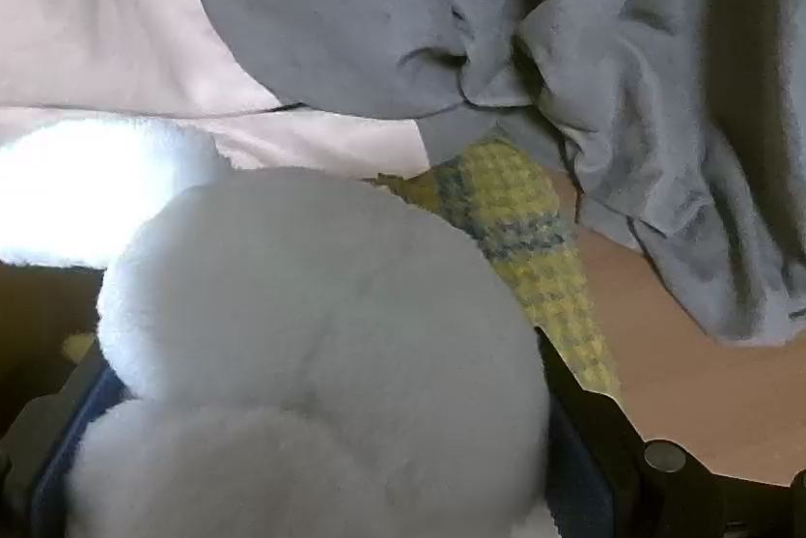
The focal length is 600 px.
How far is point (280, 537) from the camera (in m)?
0.069
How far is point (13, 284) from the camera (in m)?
0.314
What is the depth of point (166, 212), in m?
0.102
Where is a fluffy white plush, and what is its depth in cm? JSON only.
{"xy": [66, 193], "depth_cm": 10.8}
